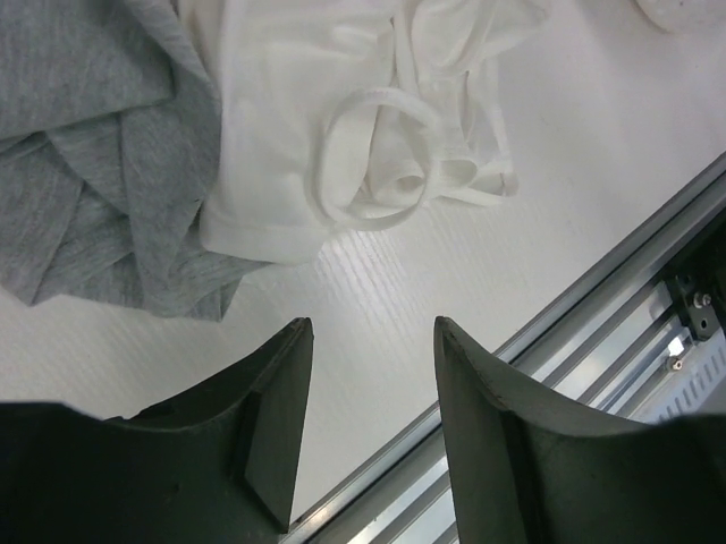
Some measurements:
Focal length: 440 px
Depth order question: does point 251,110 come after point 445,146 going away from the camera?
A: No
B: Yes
A
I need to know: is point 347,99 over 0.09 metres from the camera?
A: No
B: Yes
B
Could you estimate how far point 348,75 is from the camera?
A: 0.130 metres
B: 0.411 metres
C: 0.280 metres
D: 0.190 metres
D
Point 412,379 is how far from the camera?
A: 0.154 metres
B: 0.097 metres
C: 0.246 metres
C
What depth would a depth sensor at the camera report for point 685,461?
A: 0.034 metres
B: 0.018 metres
A
